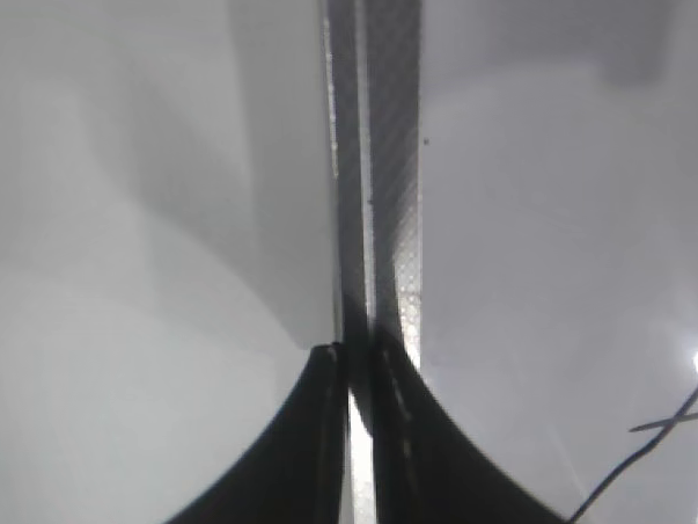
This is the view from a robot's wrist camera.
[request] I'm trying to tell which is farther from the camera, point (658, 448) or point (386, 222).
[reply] point (658, 448)
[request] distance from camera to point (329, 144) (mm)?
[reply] 108 millimeters
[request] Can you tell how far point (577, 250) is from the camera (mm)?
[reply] 116 millimeters
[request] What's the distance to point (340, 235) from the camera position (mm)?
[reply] 112 millimeters
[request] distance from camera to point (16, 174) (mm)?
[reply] 107 millimeters
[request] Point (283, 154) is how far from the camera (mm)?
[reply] 110 millimeters
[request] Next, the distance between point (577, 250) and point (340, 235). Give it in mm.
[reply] 48 millimeters
